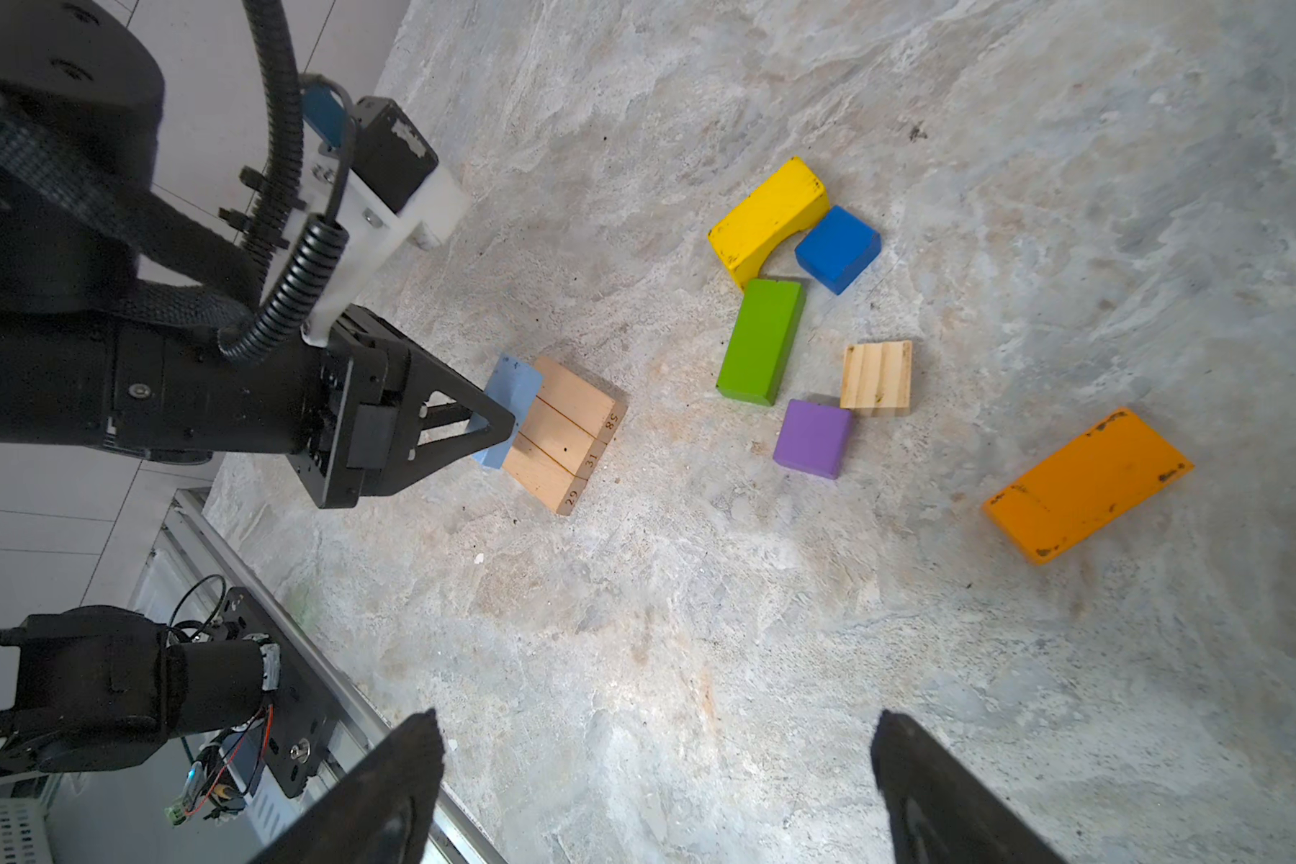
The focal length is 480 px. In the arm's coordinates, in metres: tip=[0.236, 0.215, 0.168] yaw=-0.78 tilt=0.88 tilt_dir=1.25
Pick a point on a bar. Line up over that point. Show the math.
Bar: pixel (515, 389)
Spot straight below the gripper: (805, 673)
Offset right in the image ≈ -0.151 m
Offset up in the image ≈ 0.149 m
Image right, in the arm's axes = (cos(yaw), sin(yaw)) = (cos(-0.78), sin(-0.78)) = (0.711, -0.703)
Image up, in the arm's axes = (-sin(yaw), cos(yaw)) = (0.703, 0.711)
Move = offset right × image right + offset up × image up = -0.151 × (0.711, -0.703) + 0.149 × (0.703, 0.711) = (-0.003, 0.212) m
Target = tip + move = (0.236, 0.215) + (-0.003, 0.212) = (0.233, 0.427) m
Distance to move = √((-0.003)² + 0.212²) = 0.212 m
Lined up before moving (within 0.02 m)? 0.212 ≥ 0.02, so no
